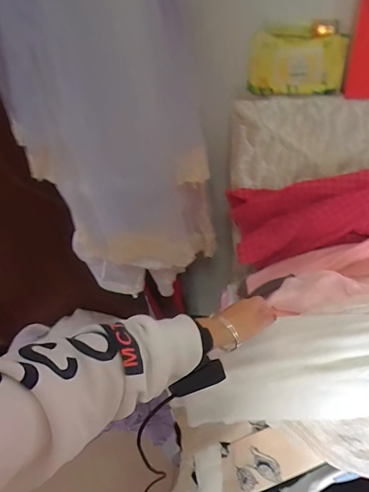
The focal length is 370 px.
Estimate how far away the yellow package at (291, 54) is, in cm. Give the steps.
Edge pixels: (249, 58), (346, 58)
Real size ≈ 19.3 cm
Size in the image = 346 - 249 = 97 px
Depth = focal length · real size / size in the image = 370 · 19.3 / 97 = 73.6 cm
